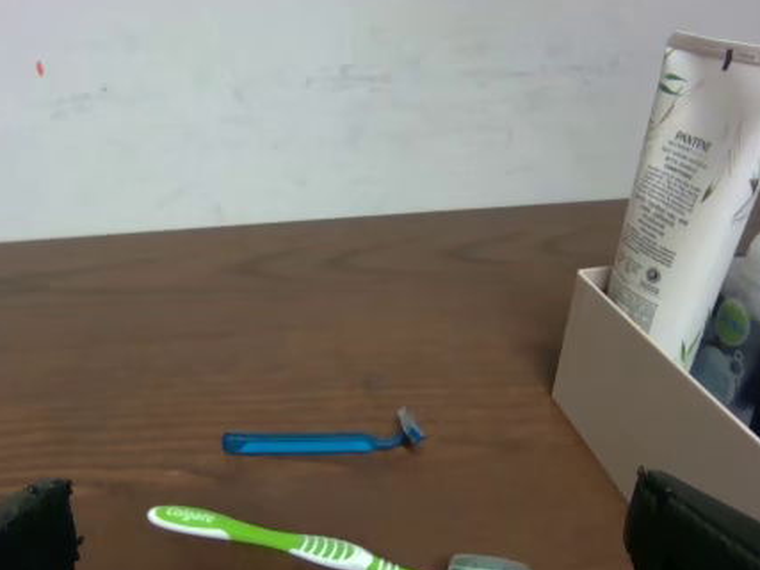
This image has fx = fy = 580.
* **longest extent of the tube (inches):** 5.1
